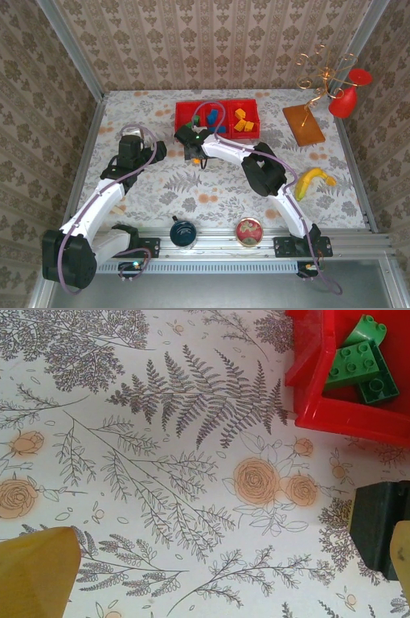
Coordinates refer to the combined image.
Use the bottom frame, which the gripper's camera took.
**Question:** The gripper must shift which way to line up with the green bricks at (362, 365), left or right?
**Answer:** right

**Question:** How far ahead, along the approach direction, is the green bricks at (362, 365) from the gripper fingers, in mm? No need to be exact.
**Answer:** 215

